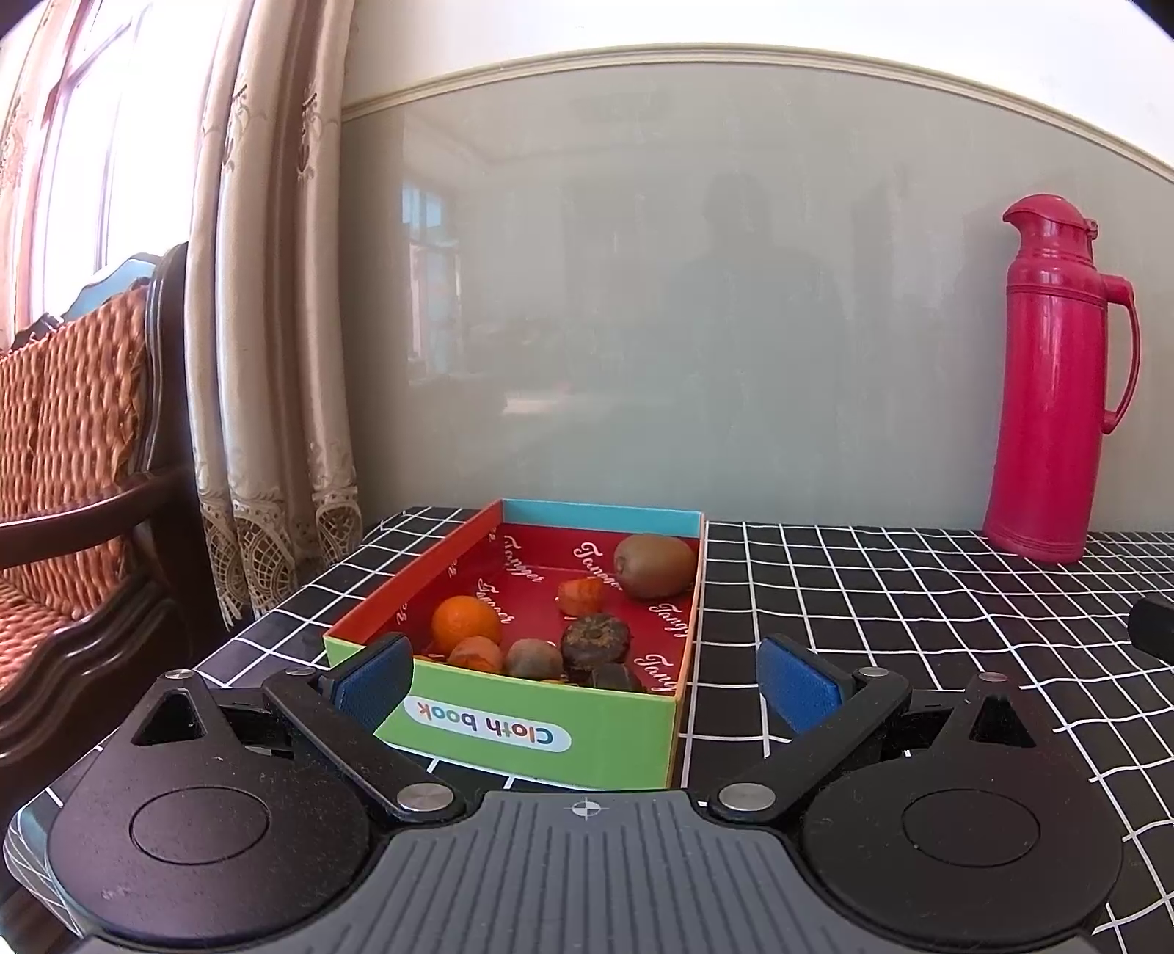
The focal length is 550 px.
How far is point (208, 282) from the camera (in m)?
0.485
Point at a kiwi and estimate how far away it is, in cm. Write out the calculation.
Pixel: (654, 568)
Edges: (614, 567), (696, 567)
Size in the image = 696 − 614 = 82 px
Actual size ≈ 6.0 cm
Distance = focal length × actual size / size in the image = 550 × 6.0 / 82 = 40.2 cm
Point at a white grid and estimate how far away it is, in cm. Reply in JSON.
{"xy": [955, 607], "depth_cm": 36.2}
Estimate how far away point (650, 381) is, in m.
0.594
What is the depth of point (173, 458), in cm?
58.9
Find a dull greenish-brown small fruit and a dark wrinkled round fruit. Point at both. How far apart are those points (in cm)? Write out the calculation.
Dull greenish-brown small fruit: pixel (532, 657), depth ≈ 28.0 cm
Dark wrinkled round fruit: pixel (625, 677), depth ≈ 22.8 cm
Offset across the image ≈ 4.6 cm
Depth offset = 28.0 − 22.8 = 5.2 cm
Distance = √(offset across the image² + depth offset²) = √(4.6² + 5.2²) = 6.9 cm
